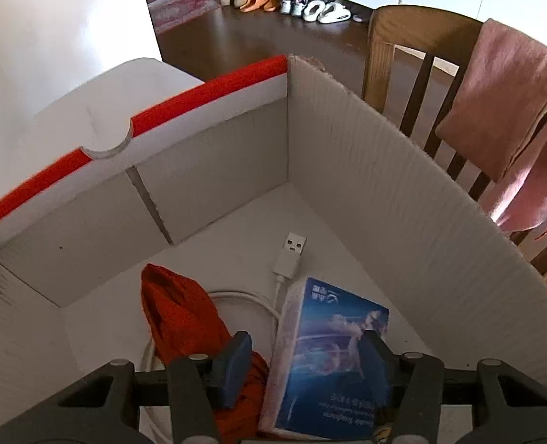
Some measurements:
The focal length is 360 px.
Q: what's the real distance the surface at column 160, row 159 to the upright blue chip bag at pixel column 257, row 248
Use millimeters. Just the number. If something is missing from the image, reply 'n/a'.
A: n/a
Q: How far is the red cloth at pixel column 185, row 313 from where the picture was taken, in millimeters? Just the number. If something is missing from the image, reply 'n/a'.
A: 169
Q: distance camera the surface at column 209, row 9
Use millimeters. Just the number.
A: 2226
Q: What distance separates the surface at column 235, row 350 from the camera, in millimeters? Just the number.
A: 119
